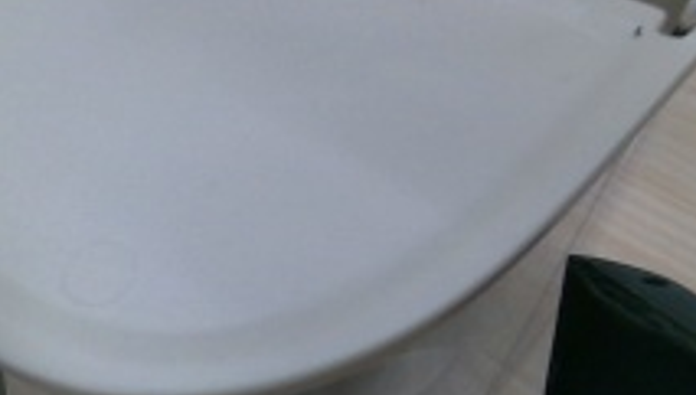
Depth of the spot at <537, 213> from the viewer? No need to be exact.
about 9 cm
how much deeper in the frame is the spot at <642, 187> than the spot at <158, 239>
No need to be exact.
about 16 cm
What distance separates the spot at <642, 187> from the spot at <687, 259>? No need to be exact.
about 3 cm
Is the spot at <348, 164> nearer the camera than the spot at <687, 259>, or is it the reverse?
the spot at <348, 164>
